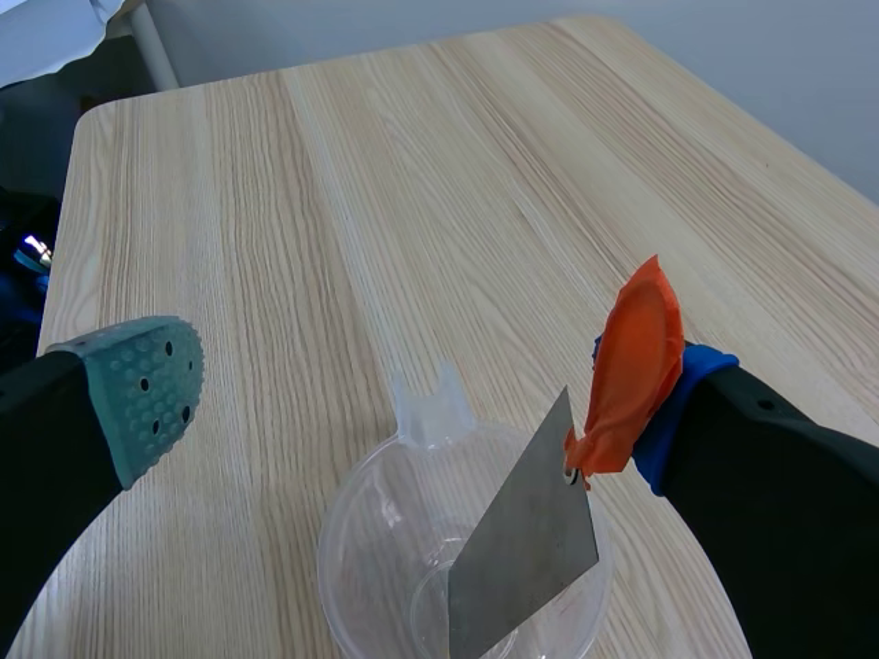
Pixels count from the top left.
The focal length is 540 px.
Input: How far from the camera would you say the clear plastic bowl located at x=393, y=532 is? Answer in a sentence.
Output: Its depth is about 0.263 m.
